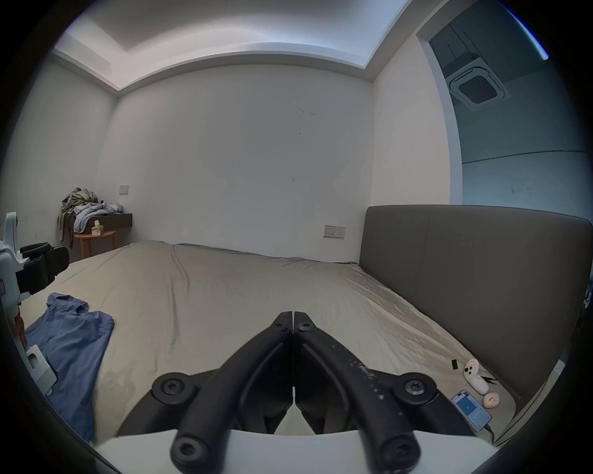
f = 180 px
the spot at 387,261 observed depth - 97.4 cm.
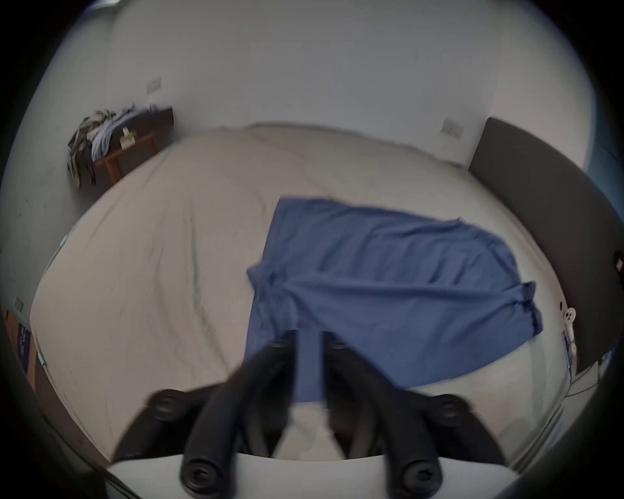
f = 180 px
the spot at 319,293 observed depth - 24.5 cm.
